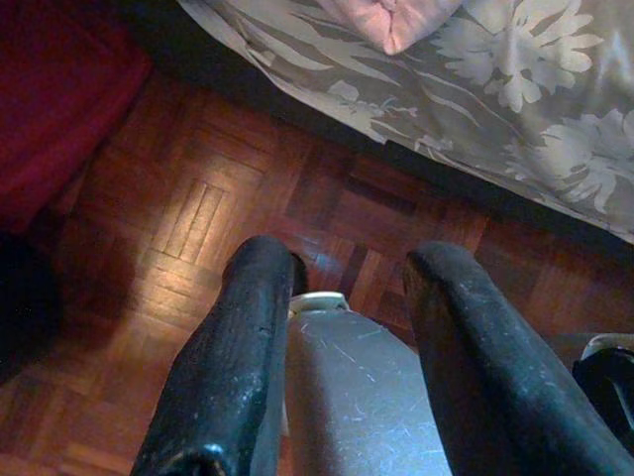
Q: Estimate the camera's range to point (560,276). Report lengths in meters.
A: ~0.703 meters
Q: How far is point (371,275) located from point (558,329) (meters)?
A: ~0.355 meters
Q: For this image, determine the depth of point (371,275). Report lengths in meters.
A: ~0.668 meters
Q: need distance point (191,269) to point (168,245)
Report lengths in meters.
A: ~0.052 meters
